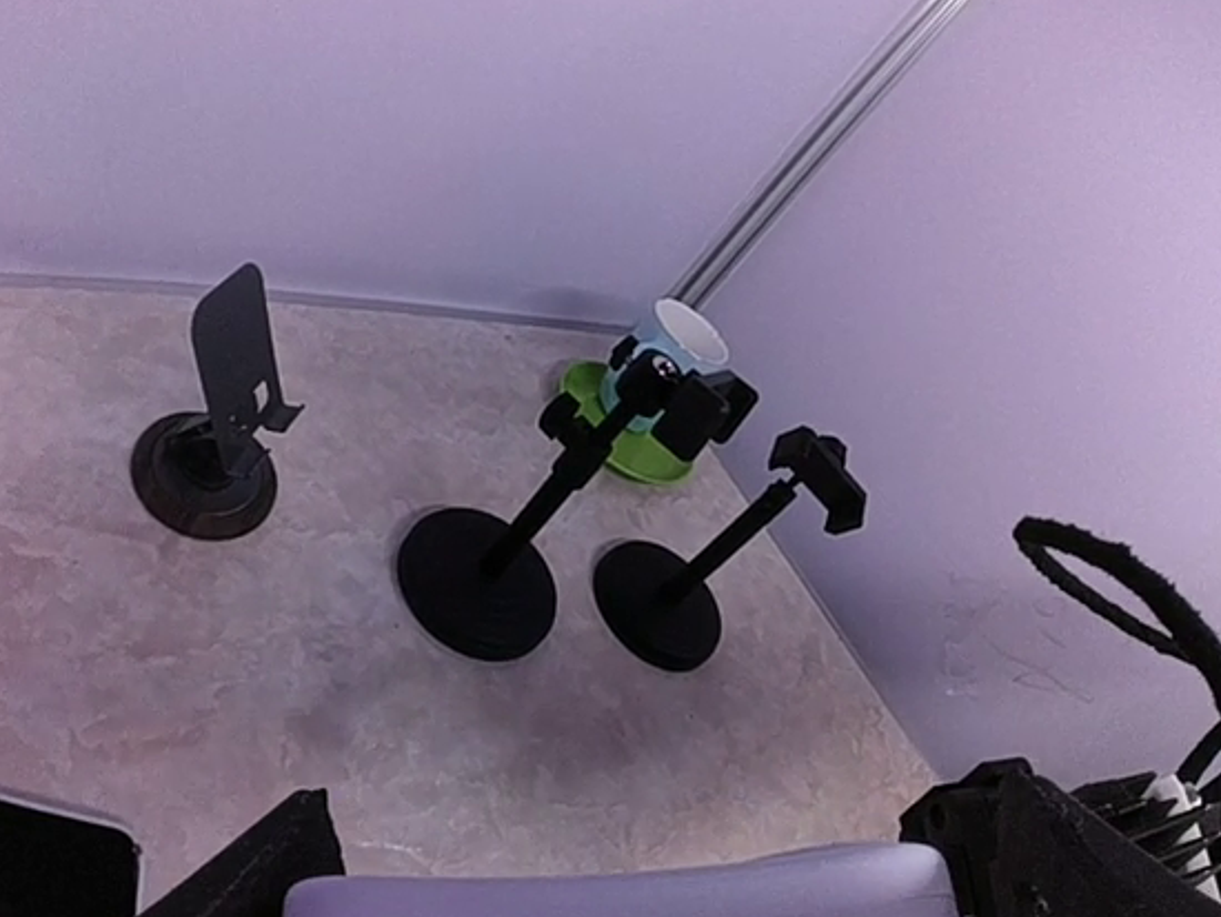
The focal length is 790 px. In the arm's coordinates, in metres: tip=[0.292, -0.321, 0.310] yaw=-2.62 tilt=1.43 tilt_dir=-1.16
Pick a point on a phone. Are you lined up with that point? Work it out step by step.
Phone: at (43, 880)
Going straight down, the gripper lands: below the picture
Error right in the picture ≈ -0.103 m
Error up in the picture ≈ 0.027 m
Picture right, in the arm's axes = (cos(yaw), sin(yaw)) = (cos(-2.62), sin(-2.62)) = (-0.867, -0.498)
Picture up, in the arm's axes = (-sin(yaw), cos(yaw)) = (0.498, -0.867)
Move = error right · picture right + error up · picture up = -0.103 · (-0.867, -0.498) + 0.027 · (0.498, -0.867) = (0.103, 0.028) m
Goal = tip + move = (0.292, -0.321) + (0.103, 0.028) = (0.395, -0.293) m
Length of the move = √(0.103² + 0.028²) = 0.107 m
Lined up (within 0.02 m)? 0.107 ≥ 0.02, so no
